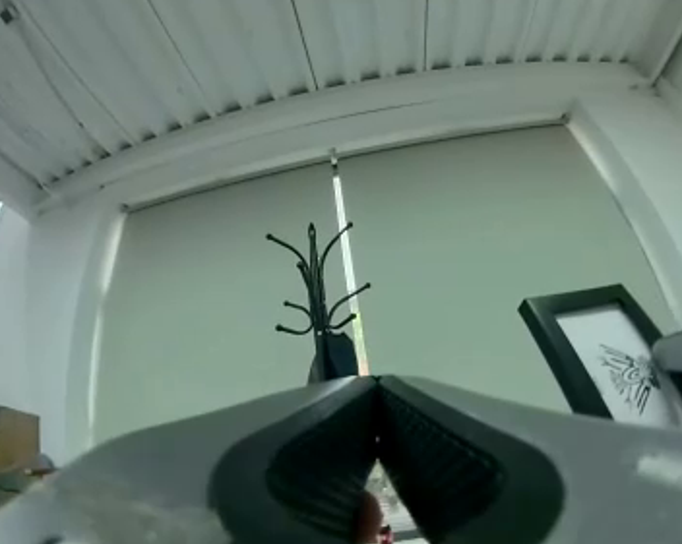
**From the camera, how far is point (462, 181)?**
From the viewpoint of this photo, point (462, 181) is 61.8in away.

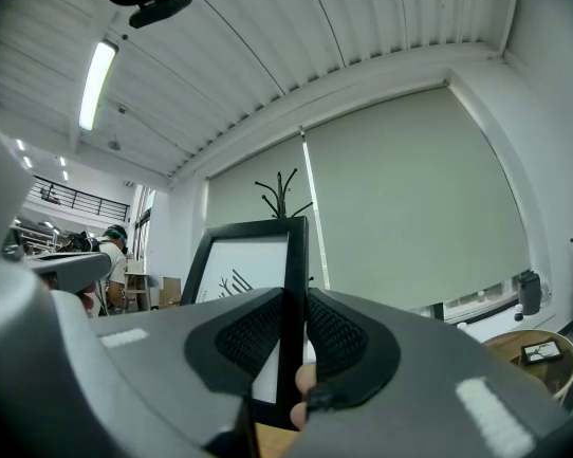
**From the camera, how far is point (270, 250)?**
From the viewpoint of this photo, point (270, 250) is 5.0in away.

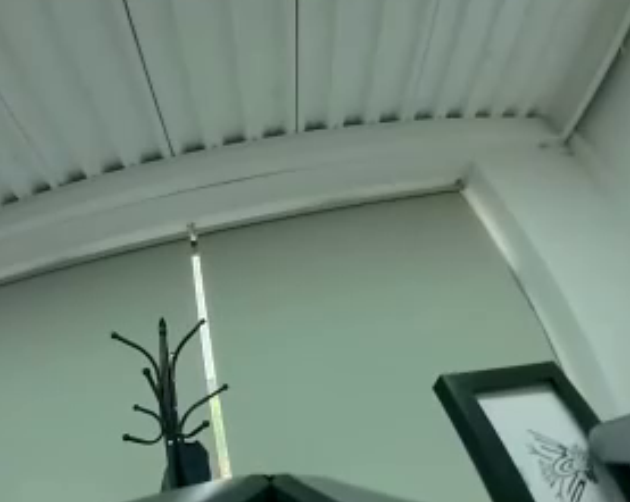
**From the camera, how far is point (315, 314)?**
From the viewpoint of this photo, point (315, 314) is 64.2in away.

